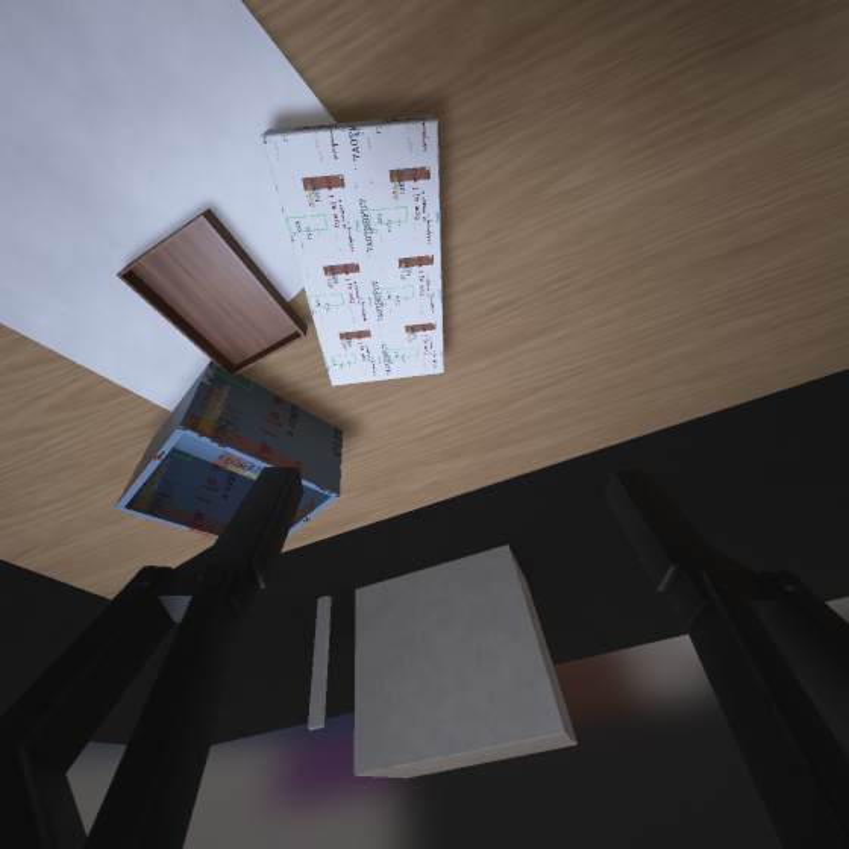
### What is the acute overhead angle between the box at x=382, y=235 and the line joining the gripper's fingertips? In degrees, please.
87 degrees

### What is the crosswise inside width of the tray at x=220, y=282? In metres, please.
0.072 m

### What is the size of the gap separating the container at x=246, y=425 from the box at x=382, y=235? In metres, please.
0.056 m

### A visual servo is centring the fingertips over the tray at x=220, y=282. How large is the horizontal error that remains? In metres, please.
0.140 m

